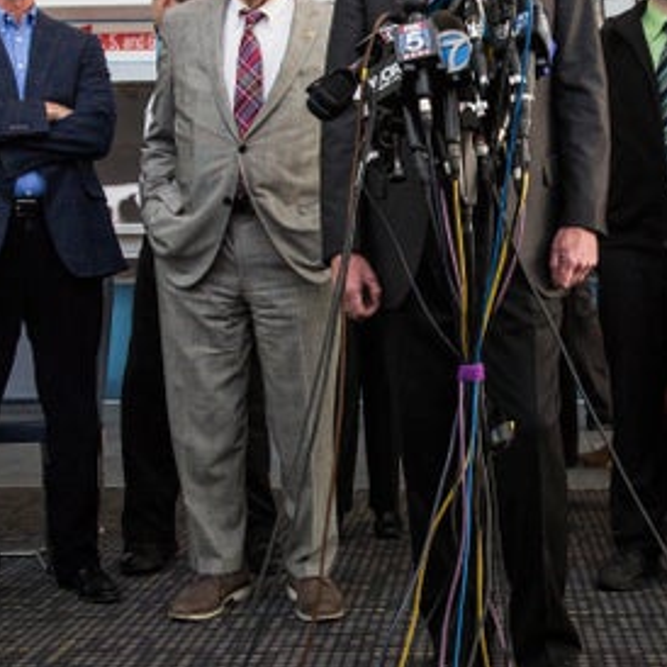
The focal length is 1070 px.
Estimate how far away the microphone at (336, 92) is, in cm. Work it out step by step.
Opposite edges: (332, 71), (332, 120)
True size across the view ~ 8.1 cm
Apparent size = 120 - 71 = 49 px
Depth = focal length * true size / apparent size = 1070 * 8.1 / 49 = 176.9 cm
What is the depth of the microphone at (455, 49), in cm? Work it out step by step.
Opposite edges: (452, 13), (456, 78)
True size across the view ~ 10.0 cm
Apparent size = sqrt((456 - 452)**2 + (78 - 13)**2) = 65 px
Depth = focal length * true size / apparent size = 1070 * 10.0 / 65 = 164.6 cm
